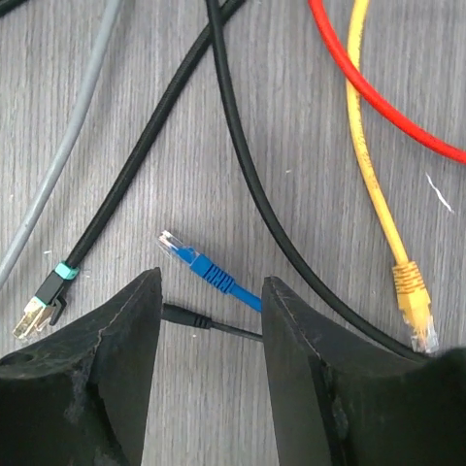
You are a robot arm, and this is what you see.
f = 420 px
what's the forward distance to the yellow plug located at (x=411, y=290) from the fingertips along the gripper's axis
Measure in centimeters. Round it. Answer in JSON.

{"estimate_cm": 3}

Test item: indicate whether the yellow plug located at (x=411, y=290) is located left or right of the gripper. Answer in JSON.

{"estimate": "right"}

